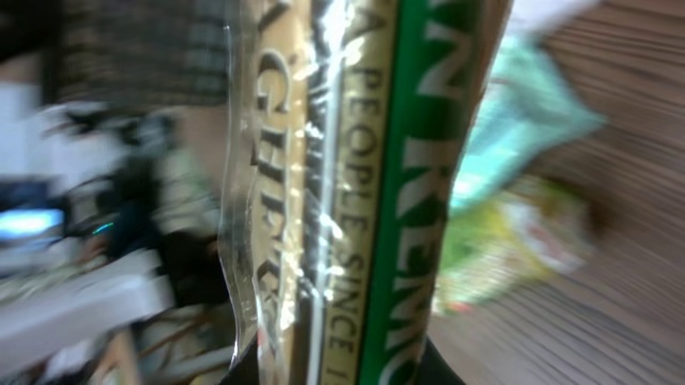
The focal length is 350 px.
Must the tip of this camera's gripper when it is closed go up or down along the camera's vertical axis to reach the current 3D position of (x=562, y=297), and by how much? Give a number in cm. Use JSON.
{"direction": "down", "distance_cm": 4.0}

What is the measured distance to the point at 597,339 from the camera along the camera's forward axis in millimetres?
224

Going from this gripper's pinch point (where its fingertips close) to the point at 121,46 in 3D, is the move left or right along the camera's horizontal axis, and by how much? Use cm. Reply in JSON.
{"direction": "left", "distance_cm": 26.4}

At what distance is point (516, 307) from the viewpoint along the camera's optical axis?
0.862ft

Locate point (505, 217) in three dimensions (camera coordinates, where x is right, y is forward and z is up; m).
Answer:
(0.105, 0.218, -0.017)

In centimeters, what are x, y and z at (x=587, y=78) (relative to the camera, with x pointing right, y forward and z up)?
(16.5, 22.9, 7.5)

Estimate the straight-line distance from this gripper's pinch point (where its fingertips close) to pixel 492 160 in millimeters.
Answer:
197

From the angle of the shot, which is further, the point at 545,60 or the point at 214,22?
the point at 214,22

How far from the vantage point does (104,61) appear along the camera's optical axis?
0.413m

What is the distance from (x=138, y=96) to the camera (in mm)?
469

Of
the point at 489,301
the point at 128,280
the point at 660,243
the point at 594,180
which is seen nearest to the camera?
the point at 660,243

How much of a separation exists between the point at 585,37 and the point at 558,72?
0.025 m

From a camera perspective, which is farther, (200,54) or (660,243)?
(200,54)

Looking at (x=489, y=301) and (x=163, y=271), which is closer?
(x=489, y=301)

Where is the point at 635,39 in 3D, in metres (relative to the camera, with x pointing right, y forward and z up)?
(0.181, 0.211, 0.093)

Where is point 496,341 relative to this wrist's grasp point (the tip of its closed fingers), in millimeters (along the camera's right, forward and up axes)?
(125, 180, -85)

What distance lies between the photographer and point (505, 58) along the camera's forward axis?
242 millimetres

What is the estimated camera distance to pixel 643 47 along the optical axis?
207mm

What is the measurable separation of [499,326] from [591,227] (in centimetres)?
10.3

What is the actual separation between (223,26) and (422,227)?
530 millimetres

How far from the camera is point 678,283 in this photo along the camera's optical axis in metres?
0.196

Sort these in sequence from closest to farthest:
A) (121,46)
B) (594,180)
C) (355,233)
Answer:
(355,233) → (594,180) → (121,46)

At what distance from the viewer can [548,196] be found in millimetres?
209

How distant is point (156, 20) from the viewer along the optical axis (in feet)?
1.416

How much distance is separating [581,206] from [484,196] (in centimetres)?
6.1

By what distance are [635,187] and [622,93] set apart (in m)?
0.059

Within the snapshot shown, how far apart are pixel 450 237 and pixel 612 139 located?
0.121m
